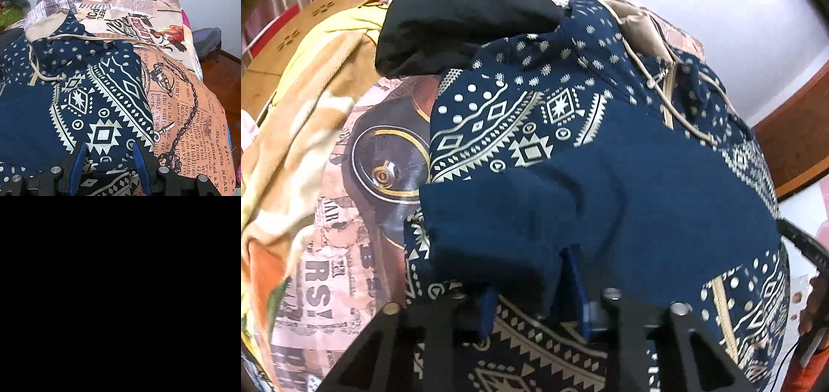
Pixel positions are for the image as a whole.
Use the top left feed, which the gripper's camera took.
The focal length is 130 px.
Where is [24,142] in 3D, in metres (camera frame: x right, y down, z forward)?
(-0.115, 0.052, 0.125)

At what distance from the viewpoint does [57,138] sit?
5.10 inches

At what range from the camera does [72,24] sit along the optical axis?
0.23 metres

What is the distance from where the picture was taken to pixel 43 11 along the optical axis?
442 mm

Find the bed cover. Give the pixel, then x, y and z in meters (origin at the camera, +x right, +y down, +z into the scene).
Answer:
(188, 109), at (0.106, 0.015, 0.189)

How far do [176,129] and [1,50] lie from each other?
0.46 metres

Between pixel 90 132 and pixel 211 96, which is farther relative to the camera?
pixel 211 96

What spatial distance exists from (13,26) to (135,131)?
1.25 metres

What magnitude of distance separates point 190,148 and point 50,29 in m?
0.37

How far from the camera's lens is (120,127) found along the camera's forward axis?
127mm

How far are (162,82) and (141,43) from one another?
0.365ft

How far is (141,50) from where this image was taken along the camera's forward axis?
9.31 inches

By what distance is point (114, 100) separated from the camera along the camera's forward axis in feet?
0.47

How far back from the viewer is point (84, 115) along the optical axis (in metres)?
0.14

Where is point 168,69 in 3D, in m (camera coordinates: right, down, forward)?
(0.084, -0.050, 0.220)

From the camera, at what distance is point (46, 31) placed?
0.845 feet

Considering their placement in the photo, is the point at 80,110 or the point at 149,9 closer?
the point at 80,110

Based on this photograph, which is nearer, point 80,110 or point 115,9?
point 80,110
